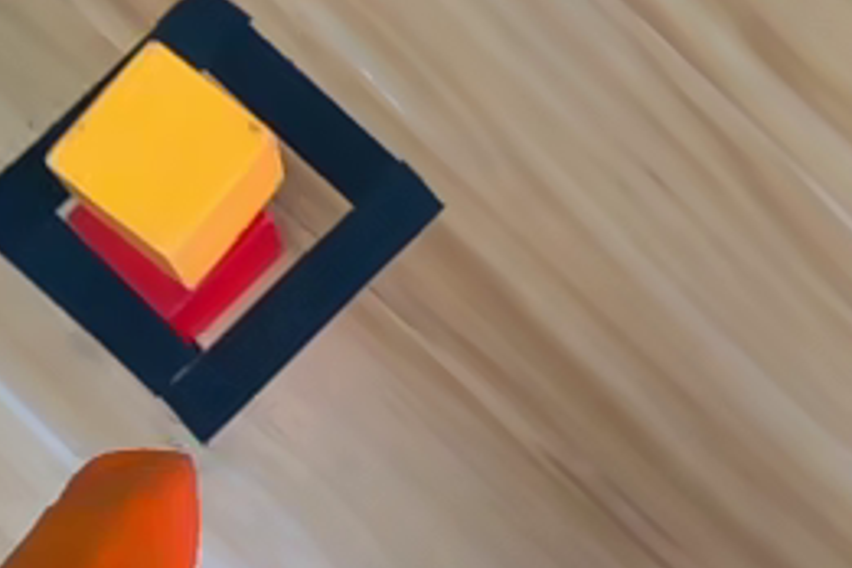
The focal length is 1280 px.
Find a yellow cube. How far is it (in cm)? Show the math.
Location: (164, 151)
Edge pixels: (96, 99), (247, 223)
Apparent size = sqrt((247 - 96)**2 + (223 - 99)**2) = 195 px
True size ~ 4.6 cm
Distance from the camera = focal length * true size / apparent size = 1280 * 4.6 / 195 = 30.2 cm
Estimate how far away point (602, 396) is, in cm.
39.0
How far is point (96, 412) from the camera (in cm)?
37.6
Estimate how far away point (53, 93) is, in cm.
38.5
